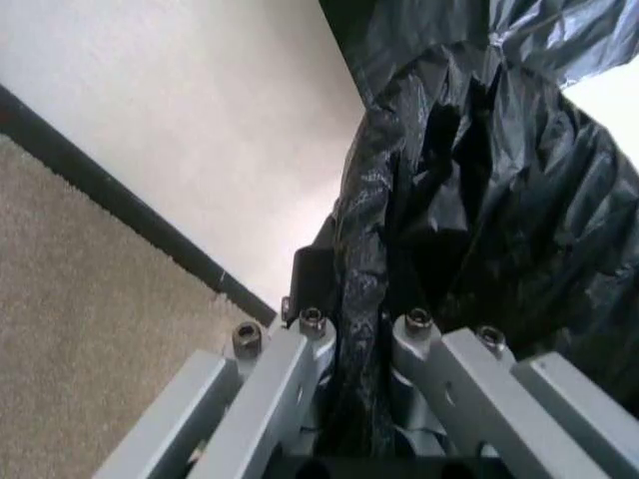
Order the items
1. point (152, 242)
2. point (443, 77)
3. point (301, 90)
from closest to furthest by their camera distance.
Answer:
1. point (443, 77)
2. point (301, 90)
3. point (152, 242)

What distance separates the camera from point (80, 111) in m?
0.377

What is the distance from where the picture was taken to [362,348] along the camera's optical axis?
0.297ft

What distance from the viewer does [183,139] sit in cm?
40.5

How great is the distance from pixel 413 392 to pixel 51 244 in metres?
0.500

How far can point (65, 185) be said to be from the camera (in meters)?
0.445

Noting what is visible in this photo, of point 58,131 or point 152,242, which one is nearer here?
point 58,131

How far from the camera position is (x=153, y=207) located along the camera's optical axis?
1.650 feet

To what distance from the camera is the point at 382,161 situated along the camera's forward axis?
0.369 ft

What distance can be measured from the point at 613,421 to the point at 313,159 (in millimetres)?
384

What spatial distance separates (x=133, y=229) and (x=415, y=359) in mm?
548

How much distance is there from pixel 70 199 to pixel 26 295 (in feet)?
0.370

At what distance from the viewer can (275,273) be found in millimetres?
645

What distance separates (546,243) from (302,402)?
13.7 cm

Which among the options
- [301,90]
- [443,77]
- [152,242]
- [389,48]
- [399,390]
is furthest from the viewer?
[152,242]

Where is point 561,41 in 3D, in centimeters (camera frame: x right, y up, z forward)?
(21.8, 13.2, 27.7)

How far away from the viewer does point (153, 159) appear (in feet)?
1.410

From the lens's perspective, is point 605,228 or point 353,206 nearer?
point 353,206

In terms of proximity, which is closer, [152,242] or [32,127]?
[32,127]

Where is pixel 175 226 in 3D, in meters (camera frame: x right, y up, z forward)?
(-0.233, 0.020, 0.536)

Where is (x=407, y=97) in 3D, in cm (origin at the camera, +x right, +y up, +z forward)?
(3.7, 4.2, 12.4)

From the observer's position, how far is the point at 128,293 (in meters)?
0.504

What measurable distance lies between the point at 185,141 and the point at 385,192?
36.2 centimetres
